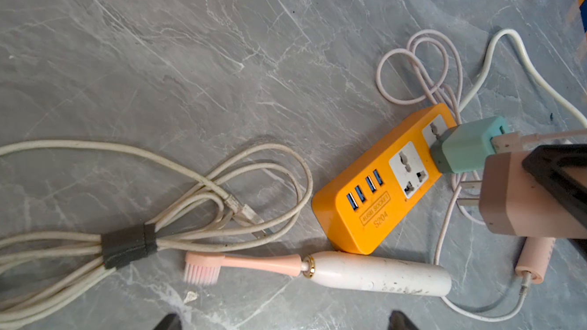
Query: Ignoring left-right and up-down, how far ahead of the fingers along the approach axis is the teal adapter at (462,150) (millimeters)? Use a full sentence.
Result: Projected onto the approach axis, the distance from the fingertips to the teal adapter at (462,150) comes to 150 mm.
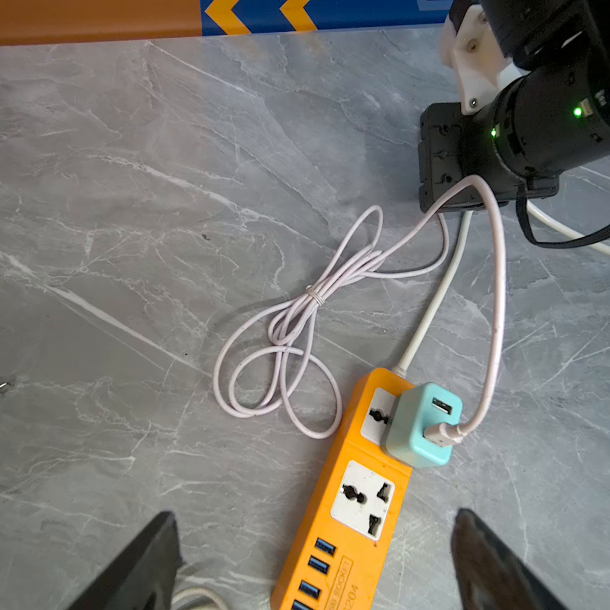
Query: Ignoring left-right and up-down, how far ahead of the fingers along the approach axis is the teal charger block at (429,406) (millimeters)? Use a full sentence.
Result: Projected onto the approach axis, the distance from the fingertips to the teal charger block at (429,406) comes to 105 mm.
